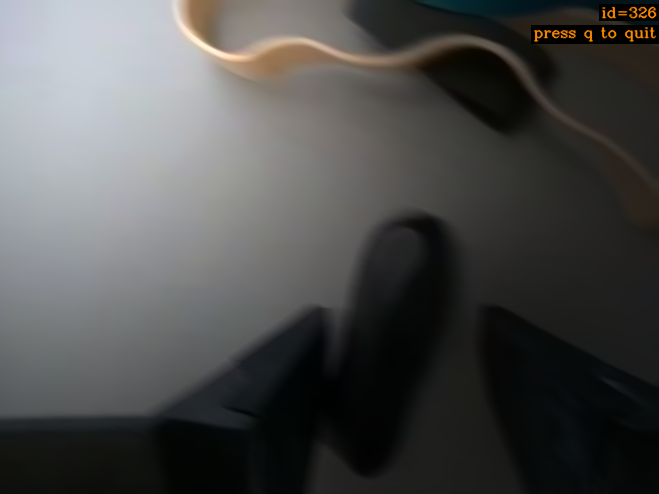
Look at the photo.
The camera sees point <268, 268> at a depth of 11.8 centimeters.
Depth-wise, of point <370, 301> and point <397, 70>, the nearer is point <370, 301>.
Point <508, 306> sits 10.4 centimeters from the camera.
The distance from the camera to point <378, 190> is 11.7 centimeters.
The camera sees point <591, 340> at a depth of 9.8 centimeters.
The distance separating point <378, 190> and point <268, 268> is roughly 3.5 centimeters.
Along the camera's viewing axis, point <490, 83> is 10.9 centimeters out.
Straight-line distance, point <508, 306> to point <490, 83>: 5.6 centimeters.
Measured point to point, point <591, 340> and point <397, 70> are 8.6 centimeters apart.
